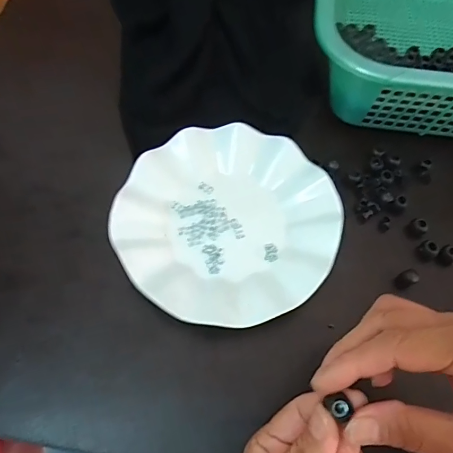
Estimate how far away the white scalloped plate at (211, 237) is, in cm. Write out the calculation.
Endpoints: (107, 225), (343, 225)
Real span ≈ 20.5 cm
Span in pixels = 343 - 107 = 236 px
Focal length ≈ 420 px
Depth = focal length × real span / span in pixels = 420 × 20.5 / 236 = 36.5 cm
